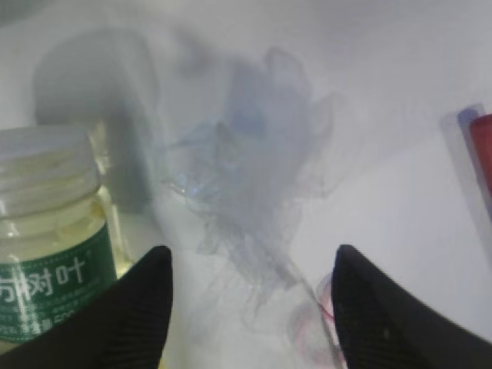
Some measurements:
(1) Hey, is the crumpled plastic sheet at pixel (246, 176) within 0.11 m of your fingertips right now?
Solution: yes
